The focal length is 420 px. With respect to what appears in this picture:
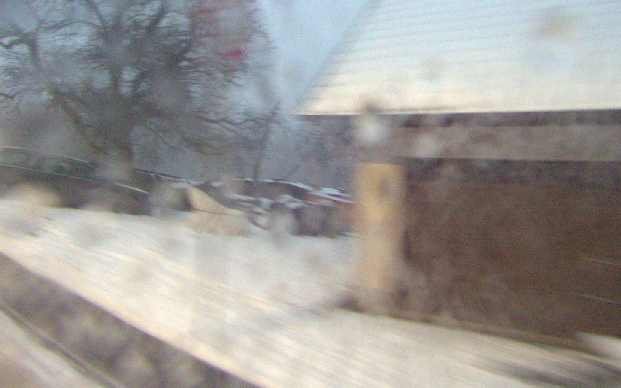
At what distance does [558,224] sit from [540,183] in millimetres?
541

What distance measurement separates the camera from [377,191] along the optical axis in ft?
19.7

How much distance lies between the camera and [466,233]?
568cm

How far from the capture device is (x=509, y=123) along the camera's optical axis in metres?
5.20

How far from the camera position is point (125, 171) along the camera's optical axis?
49.3 ft

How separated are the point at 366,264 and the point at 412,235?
772 mm

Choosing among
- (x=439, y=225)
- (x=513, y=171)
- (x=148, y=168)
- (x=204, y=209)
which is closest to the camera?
(x=513, y=171)

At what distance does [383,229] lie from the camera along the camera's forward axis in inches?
234

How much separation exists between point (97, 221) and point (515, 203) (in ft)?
26.8

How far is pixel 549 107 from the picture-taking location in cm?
437

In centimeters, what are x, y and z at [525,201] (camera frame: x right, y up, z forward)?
(277, -9, 533)

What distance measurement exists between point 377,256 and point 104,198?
8961 mm

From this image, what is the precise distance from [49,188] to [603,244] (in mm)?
11849

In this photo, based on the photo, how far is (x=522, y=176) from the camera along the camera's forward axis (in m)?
5.35

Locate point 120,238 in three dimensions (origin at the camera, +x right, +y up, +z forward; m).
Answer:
(-3.32, -0.75, 7.60)

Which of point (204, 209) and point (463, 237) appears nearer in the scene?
point (463, 237)

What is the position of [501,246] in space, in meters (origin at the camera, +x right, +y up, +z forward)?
(2.51, -0.66, 5.47)

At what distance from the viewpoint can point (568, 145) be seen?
16.1 feet

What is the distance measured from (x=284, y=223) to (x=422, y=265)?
24.6ft

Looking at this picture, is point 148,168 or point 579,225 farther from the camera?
point 148,168

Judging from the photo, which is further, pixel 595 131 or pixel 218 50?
pixel 595 131

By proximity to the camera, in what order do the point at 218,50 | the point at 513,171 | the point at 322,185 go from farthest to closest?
the point at 322,185 → the point at 513,171 → the point at 218,50

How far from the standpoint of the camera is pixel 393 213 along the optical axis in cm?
592
